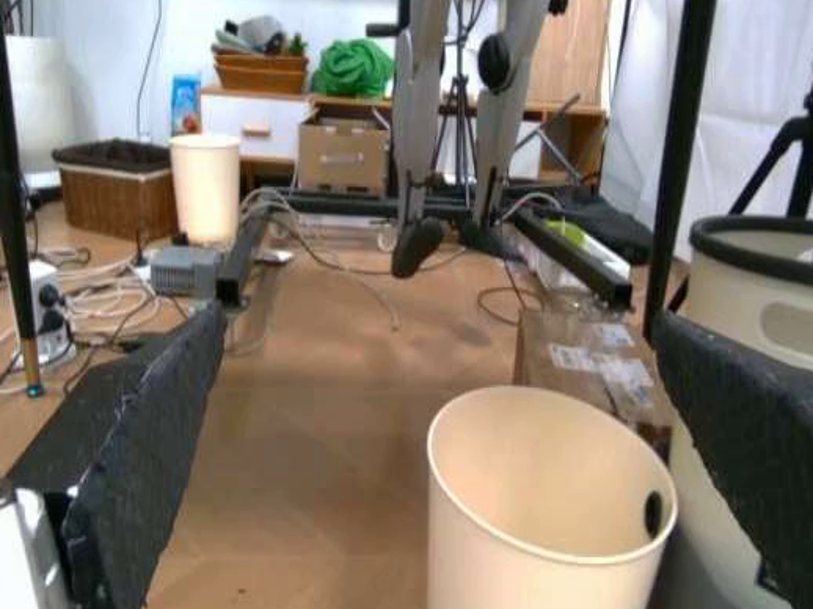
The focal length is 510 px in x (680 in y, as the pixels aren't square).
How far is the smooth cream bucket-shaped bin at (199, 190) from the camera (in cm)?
171.6
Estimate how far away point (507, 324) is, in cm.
146.2
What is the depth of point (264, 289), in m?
1.553
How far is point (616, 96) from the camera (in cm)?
227.0
